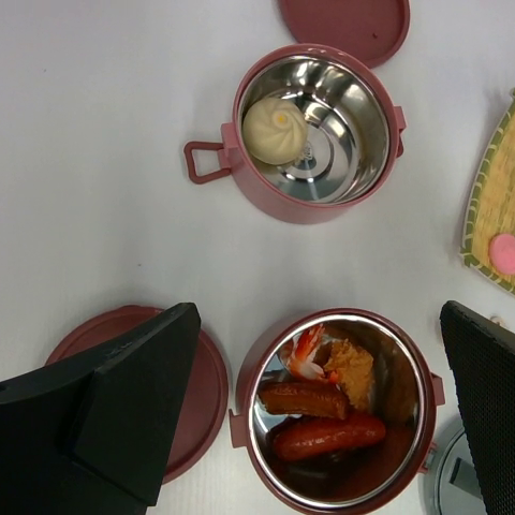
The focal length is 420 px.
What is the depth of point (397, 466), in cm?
31.0
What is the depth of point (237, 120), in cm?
32.8
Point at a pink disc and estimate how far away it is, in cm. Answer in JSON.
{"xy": [506, 254], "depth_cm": 44.3}
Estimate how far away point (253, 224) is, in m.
0.387
